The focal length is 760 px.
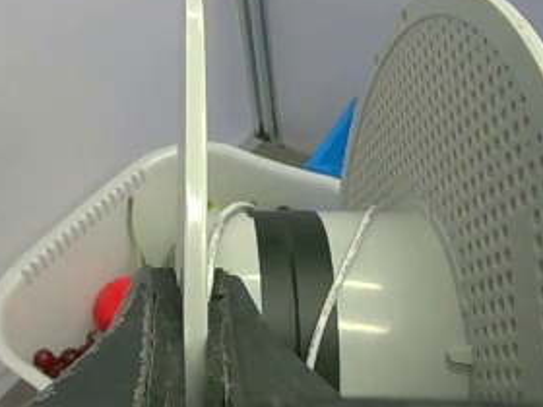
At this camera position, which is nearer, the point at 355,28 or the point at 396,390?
the point at 396,390

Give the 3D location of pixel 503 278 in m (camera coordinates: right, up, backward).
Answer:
(0.044, -0.014, -0.151)

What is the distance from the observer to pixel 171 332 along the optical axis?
0.356 feet

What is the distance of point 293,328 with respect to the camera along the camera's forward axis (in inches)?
6.48

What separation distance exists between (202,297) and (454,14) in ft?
0.326

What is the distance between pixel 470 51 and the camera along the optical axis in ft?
0.545

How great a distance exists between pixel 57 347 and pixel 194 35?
0.686 m

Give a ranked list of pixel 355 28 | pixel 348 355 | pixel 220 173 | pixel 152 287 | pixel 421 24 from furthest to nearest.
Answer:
pixel 355 28, pixel 220 173, pixel 421 24, pixel 348 355, pixel 152 287

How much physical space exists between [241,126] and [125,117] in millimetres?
261

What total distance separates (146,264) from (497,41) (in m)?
0.731

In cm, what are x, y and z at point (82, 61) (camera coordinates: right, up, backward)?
(-20.4, 15.3, -80.4)

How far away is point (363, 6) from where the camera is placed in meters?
0.939

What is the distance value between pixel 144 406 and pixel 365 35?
91.9 centimetres

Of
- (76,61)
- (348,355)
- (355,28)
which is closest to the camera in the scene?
(348,355)

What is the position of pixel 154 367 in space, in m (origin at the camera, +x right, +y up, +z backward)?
(-0.015, -0.020, -0.094)

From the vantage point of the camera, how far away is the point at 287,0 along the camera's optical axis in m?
0.998

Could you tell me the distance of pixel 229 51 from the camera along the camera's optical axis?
40.72 inches

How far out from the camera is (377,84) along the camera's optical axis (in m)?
0.229

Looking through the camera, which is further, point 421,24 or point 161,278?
point 421,24

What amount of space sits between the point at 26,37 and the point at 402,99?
60.7 centimetres

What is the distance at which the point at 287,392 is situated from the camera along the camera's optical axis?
8.7 centimetres

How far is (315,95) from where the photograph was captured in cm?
106.9

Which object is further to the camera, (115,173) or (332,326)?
(115,173)
